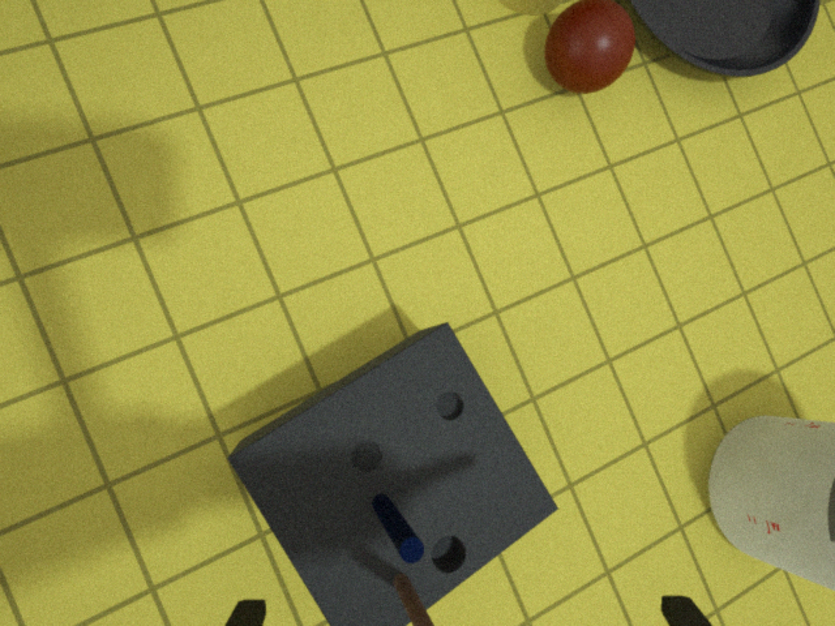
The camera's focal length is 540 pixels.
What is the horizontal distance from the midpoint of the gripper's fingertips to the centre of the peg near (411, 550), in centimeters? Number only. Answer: 0.8
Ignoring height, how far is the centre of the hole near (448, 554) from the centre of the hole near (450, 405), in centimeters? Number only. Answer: 5.4
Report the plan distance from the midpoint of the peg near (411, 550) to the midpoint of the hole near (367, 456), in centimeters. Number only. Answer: 1.8
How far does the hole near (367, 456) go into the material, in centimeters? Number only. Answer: 0.3
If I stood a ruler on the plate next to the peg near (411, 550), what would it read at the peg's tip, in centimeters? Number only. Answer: 5.3
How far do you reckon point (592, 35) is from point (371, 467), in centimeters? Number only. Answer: 21.4
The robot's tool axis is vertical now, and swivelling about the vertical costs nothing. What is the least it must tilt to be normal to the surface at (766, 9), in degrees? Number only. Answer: 1
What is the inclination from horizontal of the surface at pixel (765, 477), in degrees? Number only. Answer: 90
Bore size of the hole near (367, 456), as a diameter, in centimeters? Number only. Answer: 1.1
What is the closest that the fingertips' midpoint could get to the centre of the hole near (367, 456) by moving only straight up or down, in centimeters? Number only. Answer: 2.5
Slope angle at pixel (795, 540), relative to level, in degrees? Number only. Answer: 90
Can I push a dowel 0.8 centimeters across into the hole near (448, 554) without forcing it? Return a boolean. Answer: true
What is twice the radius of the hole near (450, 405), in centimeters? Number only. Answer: 1.1
